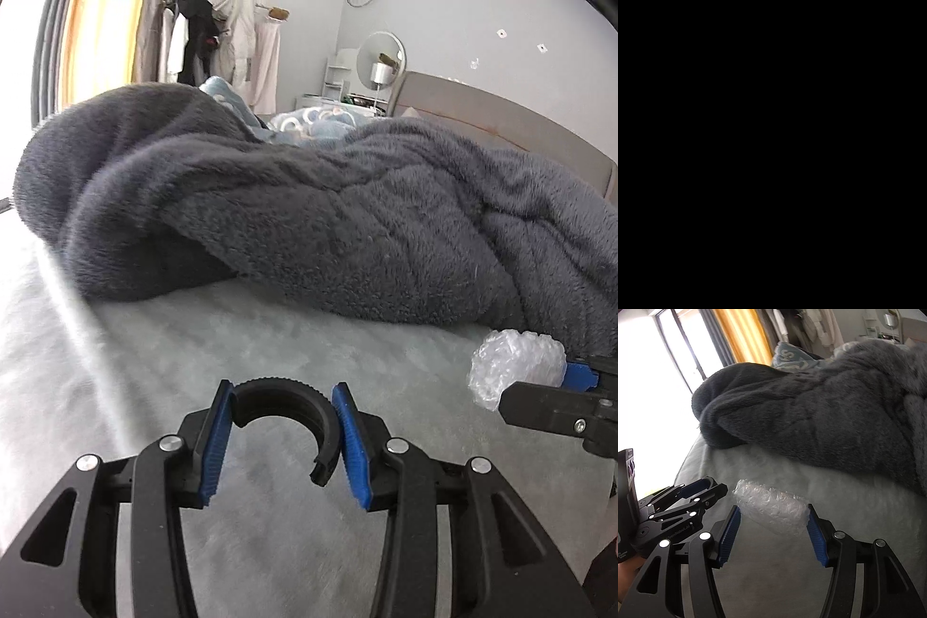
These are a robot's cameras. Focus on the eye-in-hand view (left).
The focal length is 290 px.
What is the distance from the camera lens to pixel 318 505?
0.11 meters

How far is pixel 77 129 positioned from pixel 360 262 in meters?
0.26

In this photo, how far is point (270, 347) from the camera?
198 mm

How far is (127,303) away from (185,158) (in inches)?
4.78

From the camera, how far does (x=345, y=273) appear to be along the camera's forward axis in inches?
8.29

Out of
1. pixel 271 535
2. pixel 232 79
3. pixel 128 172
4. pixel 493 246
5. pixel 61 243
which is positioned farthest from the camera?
pixel 232 79

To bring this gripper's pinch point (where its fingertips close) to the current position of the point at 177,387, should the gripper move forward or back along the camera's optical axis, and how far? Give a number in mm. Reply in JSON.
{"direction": "forward", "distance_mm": 22}

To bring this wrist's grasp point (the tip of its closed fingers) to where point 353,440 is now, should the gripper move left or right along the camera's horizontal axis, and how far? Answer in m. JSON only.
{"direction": "right", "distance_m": 0.026}

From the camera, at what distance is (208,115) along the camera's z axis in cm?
22.6

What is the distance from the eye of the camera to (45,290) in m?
0.18

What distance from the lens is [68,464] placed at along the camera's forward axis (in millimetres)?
92

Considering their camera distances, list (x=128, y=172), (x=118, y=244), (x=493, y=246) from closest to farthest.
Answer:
(x=128, y=172), (x=118, y=244), (x=493, y=246)

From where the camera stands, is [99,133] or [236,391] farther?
[99,133]

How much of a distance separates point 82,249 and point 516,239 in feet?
1.30

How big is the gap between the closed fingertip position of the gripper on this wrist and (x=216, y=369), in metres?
0.06

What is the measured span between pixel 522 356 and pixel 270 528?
129mm

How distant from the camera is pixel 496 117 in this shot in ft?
3.84

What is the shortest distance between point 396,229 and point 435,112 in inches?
70.91

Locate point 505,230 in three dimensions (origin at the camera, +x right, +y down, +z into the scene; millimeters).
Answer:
(227, -89, 270)

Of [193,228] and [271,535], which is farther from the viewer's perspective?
[193,228]

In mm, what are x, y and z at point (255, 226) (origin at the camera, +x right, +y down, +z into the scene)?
(-33, -51, 175)

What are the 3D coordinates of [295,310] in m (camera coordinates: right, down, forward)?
(-0.011, 0.001, 0.237)

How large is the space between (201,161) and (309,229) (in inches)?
3.35

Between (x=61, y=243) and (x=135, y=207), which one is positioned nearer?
(x=135, y=207)

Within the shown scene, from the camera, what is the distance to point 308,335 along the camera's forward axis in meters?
0.22

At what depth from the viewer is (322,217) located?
0.20 metres

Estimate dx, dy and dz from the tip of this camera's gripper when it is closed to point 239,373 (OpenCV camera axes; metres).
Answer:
(-0.031, 0.002, 0.044)
